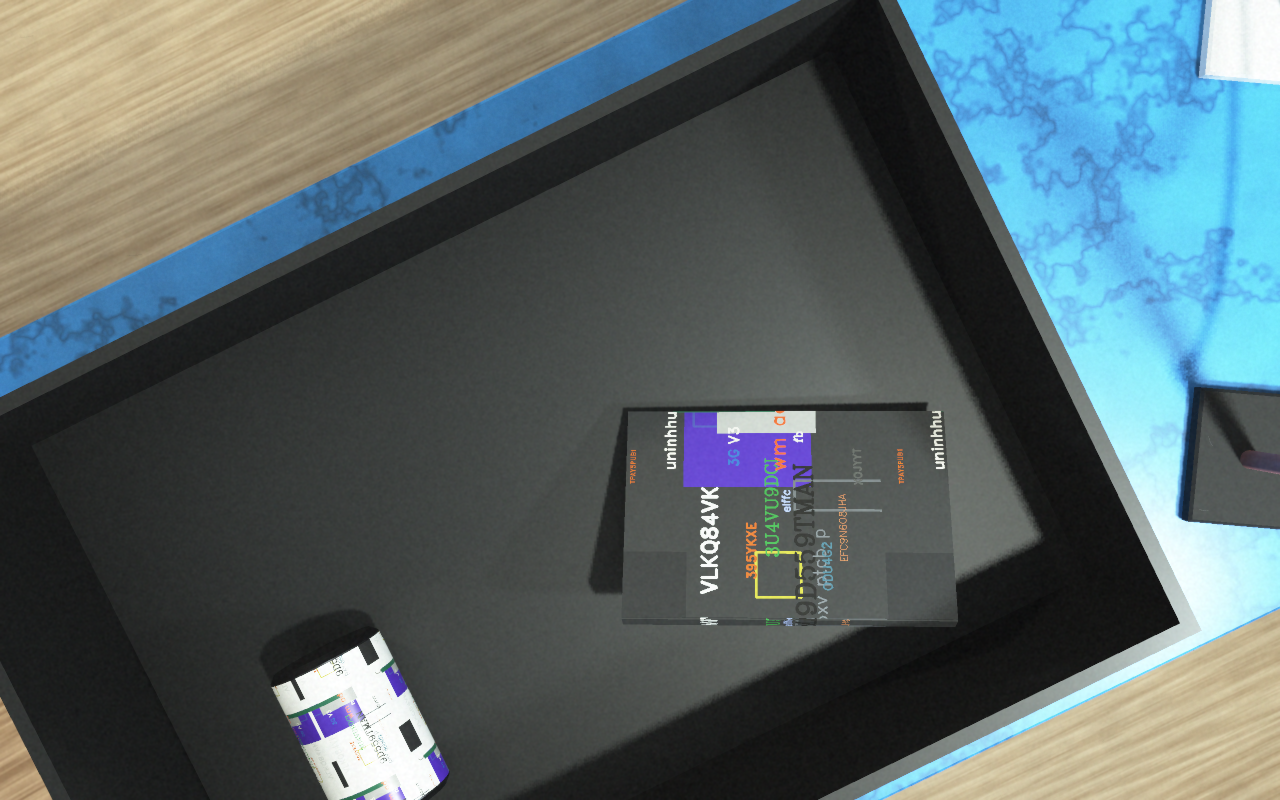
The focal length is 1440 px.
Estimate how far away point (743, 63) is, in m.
0.823
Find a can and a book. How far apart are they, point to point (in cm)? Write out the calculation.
Can: at (360, 722), depth ≈ 87.8 cm
Book: at (788, 519), depth ≈ 89.5 cm
Offset in the image plane ≈ 28.9 cm
Depth offset = 89.5 - 87.8 = 1.7 cm
Distance = sqrt(offset in the image plane^2 + depth offset^2) = sqrt(28.9^2 + 1.7^2) = 28.9 cm
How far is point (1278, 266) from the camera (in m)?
0.944
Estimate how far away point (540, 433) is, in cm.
94.5
